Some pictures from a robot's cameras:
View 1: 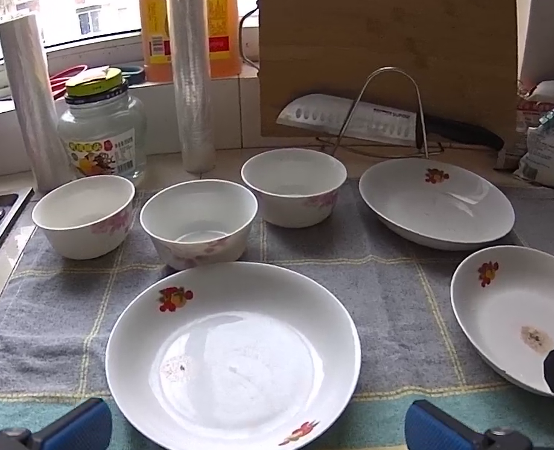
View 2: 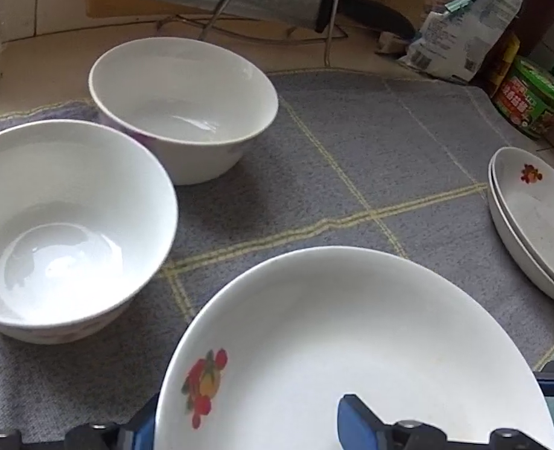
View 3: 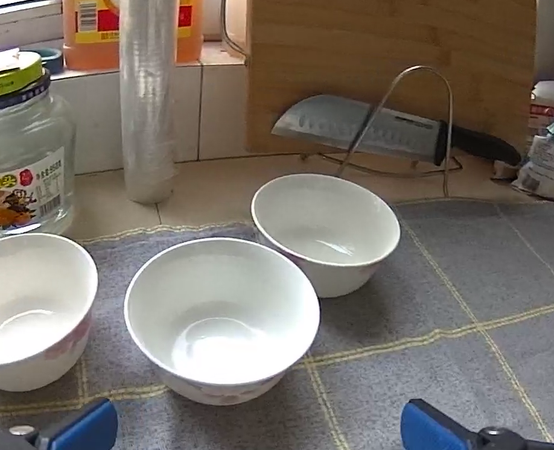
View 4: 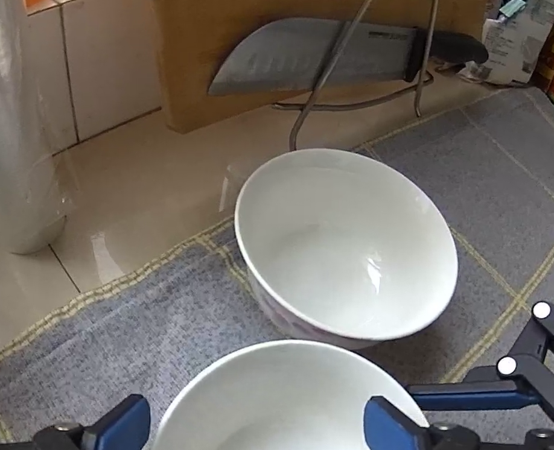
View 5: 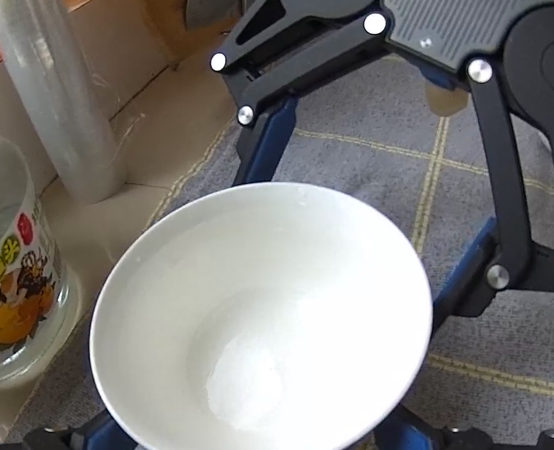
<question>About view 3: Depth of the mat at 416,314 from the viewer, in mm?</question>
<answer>334</answer>
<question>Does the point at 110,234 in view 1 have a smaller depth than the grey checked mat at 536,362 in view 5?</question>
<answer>No.</answer>
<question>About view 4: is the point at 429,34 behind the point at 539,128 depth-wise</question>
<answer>No.</answer>
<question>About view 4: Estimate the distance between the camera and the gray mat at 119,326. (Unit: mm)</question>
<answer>207</answer>
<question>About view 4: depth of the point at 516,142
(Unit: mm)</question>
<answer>409</answer>
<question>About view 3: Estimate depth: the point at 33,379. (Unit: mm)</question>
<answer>214</answer>
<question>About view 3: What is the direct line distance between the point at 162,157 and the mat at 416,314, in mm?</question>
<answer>253</answer>
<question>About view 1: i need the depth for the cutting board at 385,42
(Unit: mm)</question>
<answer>528</answer>
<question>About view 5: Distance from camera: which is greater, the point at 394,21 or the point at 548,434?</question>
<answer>point at 394,21</answer>
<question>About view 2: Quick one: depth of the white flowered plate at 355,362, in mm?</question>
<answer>175</answer>
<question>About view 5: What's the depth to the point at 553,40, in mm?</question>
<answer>108</answer>
